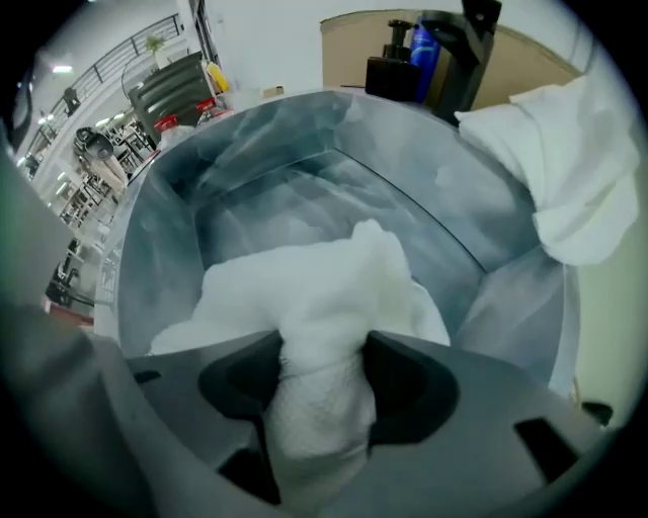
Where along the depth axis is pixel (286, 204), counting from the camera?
24.2 centimetres
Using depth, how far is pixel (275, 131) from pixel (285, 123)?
2.1 centimetres
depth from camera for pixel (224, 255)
20.9 centimetres
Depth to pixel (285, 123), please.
21.6 centimetres
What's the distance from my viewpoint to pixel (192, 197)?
21.8 centimetres
